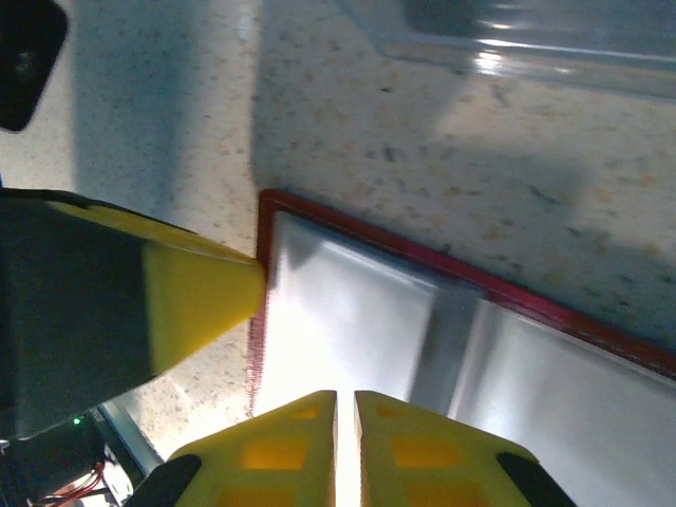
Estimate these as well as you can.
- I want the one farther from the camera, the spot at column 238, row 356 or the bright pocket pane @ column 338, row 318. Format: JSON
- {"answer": "spot at column 238, row 356"}
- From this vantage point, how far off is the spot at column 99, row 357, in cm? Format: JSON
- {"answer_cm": 10.2}
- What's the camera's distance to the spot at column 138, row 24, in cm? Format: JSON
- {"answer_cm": 18.3}
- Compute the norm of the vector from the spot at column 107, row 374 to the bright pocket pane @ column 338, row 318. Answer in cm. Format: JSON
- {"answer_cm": 6.5}
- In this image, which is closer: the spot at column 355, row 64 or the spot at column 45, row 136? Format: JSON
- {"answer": "spot at column 355, row 64"}
